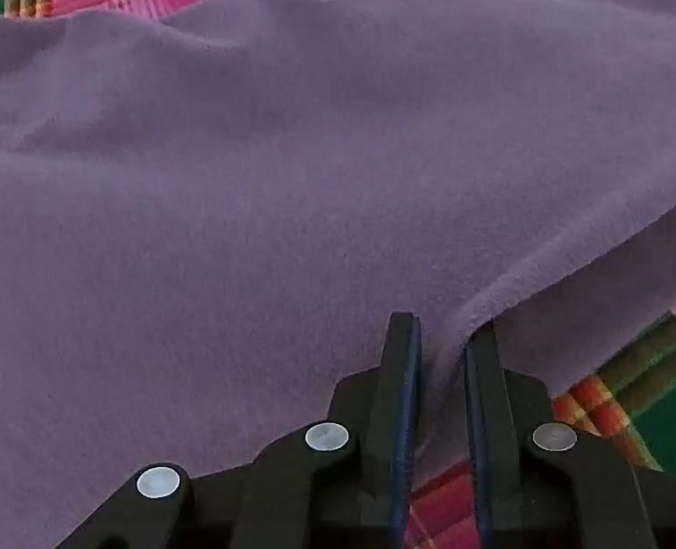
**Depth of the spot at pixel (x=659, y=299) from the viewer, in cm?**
15.1cm

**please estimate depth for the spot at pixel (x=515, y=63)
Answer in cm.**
18.3cm

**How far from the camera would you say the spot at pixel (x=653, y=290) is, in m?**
0.151m

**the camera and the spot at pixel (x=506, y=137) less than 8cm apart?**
nope

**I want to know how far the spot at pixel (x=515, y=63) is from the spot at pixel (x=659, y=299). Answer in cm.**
9.9cm

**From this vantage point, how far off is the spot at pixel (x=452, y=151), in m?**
0.168m

